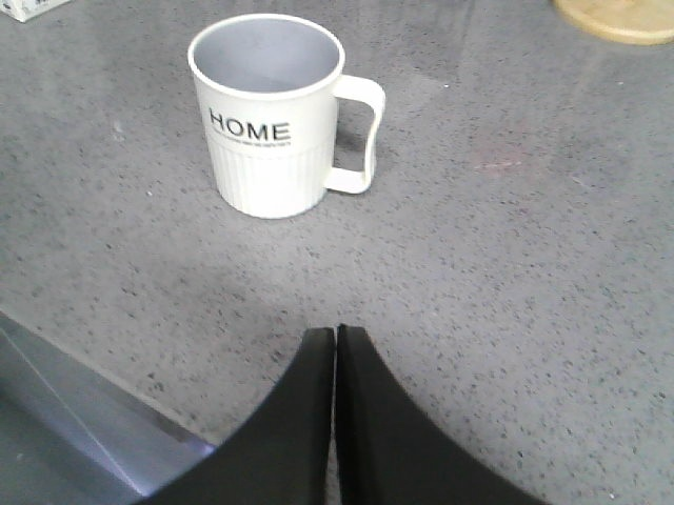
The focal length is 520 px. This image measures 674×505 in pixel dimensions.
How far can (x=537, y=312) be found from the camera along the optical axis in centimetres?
29.8

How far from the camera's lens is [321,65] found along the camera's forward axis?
310 mm

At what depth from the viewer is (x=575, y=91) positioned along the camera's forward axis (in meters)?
0.45

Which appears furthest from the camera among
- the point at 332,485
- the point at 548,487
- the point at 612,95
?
the point at 612,95

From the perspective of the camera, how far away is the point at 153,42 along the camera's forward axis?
1.455 feet

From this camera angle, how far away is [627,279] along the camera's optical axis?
31.8 cm

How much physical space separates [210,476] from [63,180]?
33.5cm

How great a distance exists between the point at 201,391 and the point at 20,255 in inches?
5.72

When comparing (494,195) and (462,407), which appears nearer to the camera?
(462,407)

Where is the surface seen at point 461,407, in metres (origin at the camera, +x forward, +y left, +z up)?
(0.258, -0.064, -0.083)

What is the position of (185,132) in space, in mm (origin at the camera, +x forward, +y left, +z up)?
(384, 109, 80)

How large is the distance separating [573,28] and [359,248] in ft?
1.18

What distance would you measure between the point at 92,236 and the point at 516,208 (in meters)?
0.28

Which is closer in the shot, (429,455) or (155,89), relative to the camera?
(429,455)

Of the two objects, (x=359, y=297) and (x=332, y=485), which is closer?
(x=332, y=485)

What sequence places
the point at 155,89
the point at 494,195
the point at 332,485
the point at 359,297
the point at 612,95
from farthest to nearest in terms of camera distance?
1. the point at 612,95
2. the point at 155,89
3. the point at 494,195
4. the point at 359,297
5. the point at 332,485

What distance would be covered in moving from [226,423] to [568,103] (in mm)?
366

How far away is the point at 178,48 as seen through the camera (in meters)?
0.44

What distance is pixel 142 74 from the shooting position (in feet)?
1.37

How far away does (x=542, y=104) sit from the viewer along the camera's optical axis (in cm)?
43.0

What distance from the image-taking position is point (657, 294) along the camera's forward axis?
1.024 ft

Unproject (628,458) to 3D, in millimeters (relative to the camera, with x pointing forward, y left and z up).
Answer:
(248, -140, -103)

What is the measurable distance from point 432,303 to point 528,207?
11.0 cm
